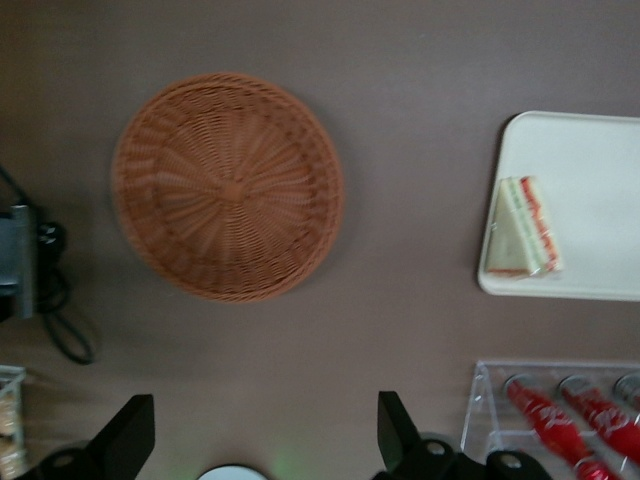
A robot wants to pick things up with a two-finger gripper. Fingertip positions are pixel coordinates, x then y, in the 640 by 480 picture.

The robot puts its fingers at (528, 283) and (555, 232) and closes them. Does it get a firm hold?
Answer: Yes

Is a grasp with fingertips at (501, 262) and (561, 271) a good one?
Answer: Yes

